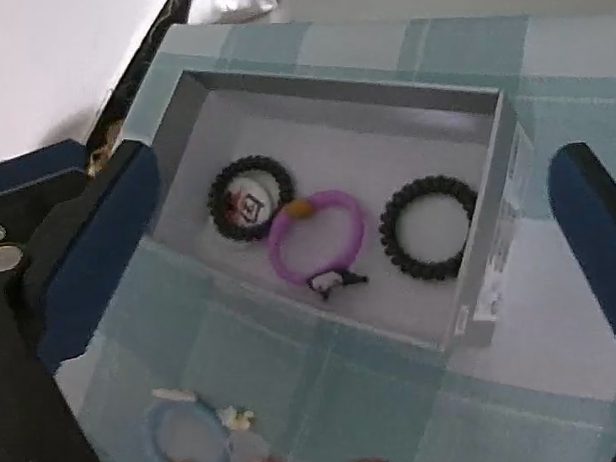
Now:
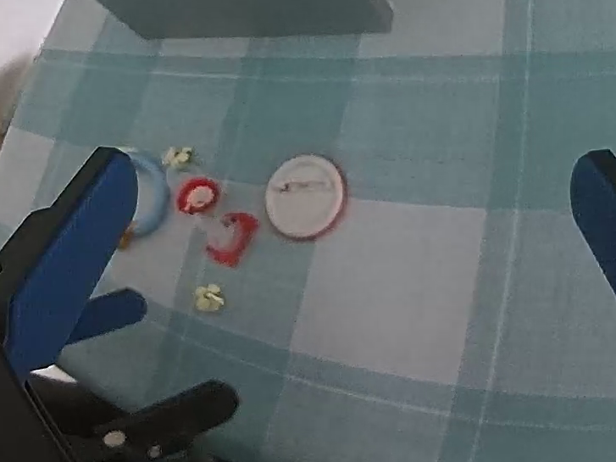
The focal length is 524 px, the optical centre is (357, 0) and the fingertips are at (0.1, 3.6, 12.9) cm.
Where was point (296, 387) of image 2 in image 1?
out of view
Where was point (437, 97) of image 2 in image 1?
[530, 437]
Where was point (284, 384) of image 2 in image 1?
out of view
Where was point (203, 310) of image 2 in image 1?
out of view
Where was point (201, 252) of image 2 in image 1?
out of view
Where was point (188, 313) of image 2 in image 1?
out of view
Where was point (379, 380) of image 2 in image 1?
out of view
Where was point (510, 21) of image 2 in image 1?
out of view
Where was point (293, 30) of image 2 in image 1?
[373, 321]
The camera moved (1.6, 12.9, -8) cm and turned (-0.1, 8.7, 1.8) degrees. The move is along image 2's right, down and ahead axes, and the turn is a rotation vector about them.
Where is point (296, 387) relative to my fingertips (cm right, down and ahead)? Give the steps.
In image 1: out of view, so can't triangulate
Depth ≈ 17.8 cm
Right of the camera ≈ -2.6 cm
Down from the camera ≈ 16.6 cm
Offset = (right, down, depth) - fingertips = (-2.6, 16.6, 17.8) - (0.1, 3.6, 12.9) = (-2.7, 13.0, 4.9) cm
Would closing now pinch that exact spot? no
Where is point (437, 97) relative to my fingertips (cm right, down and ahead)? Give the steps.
In image 1: (530, 437)
Lens distortion: too large to triangulate
Depth ≈ 23.7 cm
Right of the camera = (x - centre x) * depth / focal length = (437 - 357) * 23.7 / 524 = 3.6 cm
Down from the camera = (y - centre y) * depth / focal length = (97 - 0) * 23.7 / 524 = 4.4 cm
Offset = (right, down, depth) - fingertips = (3.6, 4.4, 23.7) - (0.1, 3.6, 12.9) = (3.5, 0.8, 10.8) cm
Would closing now pinch that exact spot? no
